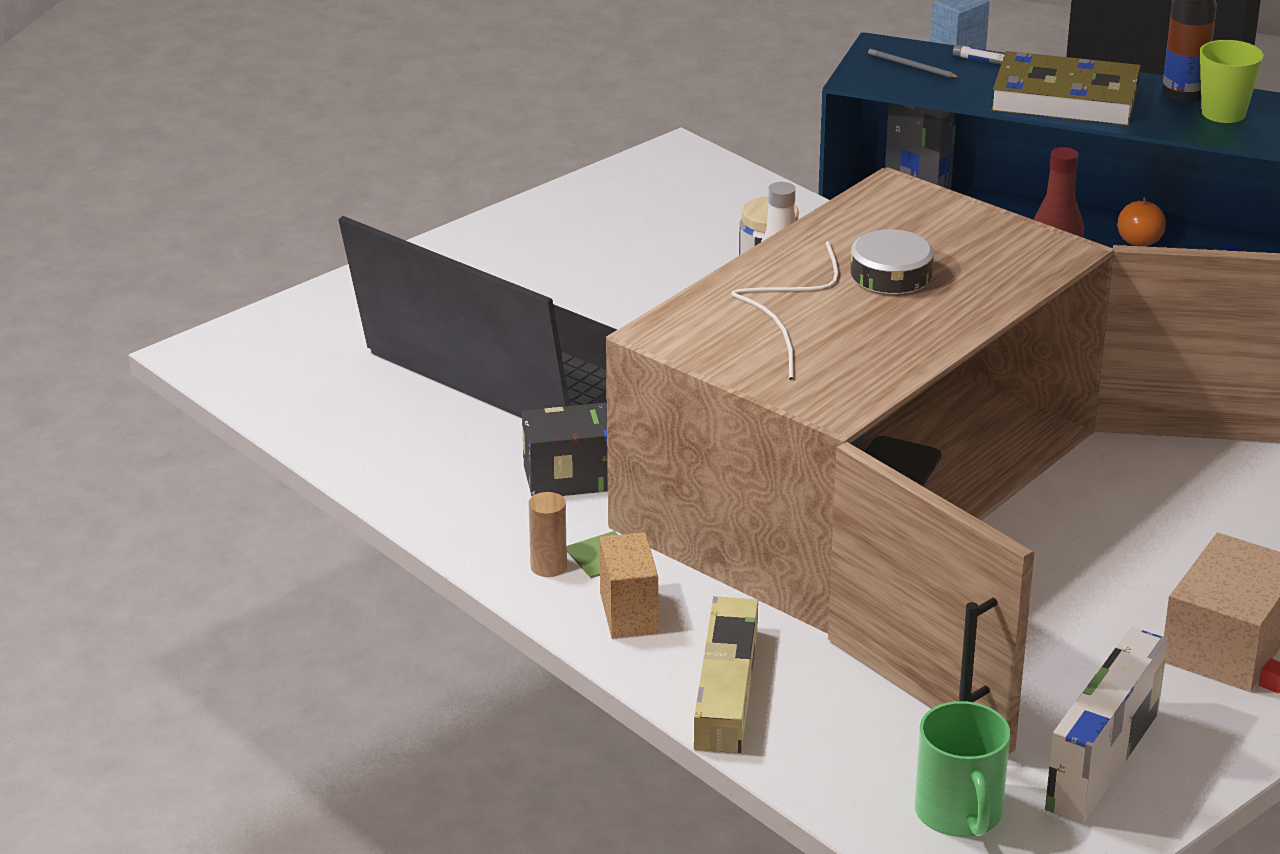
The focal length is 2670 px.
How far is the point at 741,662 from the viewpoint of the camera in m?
2.542

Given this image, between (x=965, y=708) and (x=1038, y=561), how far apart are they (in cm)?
37.3

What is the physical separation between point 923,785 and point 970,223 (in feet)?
2.406

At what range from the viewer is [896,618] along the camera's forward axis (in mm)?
2535

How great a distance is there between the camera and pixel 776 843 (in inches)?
144.90

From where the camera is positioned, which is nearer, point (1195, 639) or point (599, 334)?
point (1195, 639)

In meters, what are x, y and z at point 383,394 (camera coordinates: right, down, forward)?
(-0.290, -0.037, 3.021)

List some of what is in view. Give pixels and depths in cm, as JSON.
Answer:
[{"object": "laptop", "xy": [472, 326], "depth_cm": 292.9}]

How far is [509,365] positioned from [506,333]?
0.047m

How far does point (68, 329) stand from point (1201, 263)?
102.34 inches

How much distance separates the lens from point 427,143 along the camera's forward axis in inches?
215.19

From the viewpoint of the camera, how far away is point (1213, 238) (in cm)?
376.9

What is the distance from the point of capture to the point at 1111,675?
8.011 feet

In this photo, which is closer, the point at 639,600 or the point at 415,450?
the point at 639,600

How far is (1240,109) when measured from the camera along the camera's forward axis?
3.581m

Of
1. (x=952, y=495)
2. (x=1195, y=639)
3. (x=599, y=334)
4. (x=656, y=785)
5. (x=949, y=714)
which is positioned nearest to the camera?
(x=949, y=714)

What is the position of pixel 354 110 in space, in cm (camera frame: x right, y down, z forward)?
(-59.8, -66.3, 559.4)

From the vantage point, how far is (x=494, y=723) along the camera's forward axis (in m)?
3.900
